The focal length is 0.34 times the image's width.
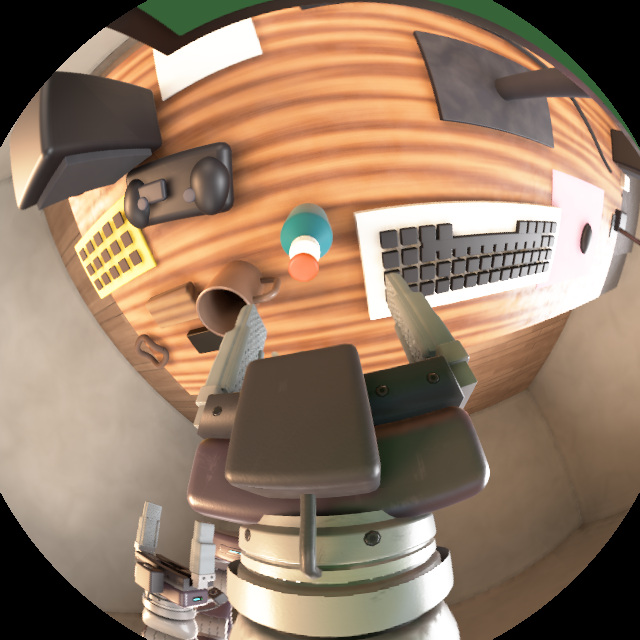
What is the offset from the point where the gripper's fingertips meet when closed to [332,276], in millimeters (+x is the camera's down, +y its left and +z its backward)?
(-63, -20, -211)

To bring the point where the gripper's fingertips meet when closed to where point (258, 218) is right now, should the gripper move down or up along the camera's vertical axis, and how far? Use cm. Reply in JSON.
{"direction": "up", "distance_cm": 14.4}

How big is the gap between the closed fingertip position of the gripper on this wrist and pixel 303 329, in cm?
28.4

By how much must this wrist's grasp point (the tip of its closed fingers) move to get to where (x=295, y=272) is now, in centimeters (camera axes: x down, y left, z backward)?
(-2.5, 2.0, -0.8)

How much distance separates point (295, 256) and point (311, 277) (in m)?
0.021

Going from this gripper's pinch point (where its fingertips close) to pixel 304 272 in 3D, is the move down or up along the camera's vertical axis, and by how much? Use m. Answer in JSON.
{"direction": "up", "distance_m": 0.025}

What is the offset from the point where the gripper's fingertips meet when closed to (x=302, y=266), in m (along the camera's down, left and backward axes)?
(-0.029, 0.015, -0.005)

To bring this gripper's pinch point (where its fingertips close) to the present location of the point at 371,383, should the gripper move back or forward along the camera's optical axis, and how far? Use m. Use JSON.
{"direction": "back", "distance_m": 0.089}

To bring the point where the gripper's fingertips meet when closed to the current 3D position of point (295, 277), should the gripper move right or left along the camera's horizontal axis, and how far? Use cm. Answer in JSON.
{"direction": "left", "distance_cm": 2.1}

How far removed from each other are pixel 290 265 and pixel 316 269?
0.020 meters

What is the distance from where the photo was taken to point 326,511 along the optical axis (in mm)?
40

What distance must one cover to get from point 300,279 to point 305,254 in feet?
0.068

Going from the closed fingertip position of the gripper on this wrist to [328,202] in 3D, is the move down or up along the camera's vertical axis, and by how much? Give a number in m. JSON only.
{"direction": "up", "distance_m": 0.163}

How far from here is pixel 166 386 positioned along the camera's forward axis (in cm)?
184.1

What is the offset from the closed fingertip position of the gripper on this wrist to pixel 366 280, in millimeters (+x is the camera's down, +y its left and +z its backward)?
(-54, -76, -197)

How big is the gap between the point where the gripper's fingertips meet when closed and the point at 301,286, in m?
0.228

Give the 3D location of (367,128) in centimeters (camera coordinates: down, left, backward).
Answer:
(-27.1, -6.7, -22.1)

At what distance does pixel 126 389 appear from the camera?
150.5 centimetres

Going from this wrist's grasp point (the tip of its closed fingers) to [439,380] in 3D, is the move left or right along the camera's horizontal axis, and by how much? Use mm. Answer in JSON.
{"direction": "right", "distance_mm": 38}

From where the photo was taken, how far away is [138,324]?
41.6cm
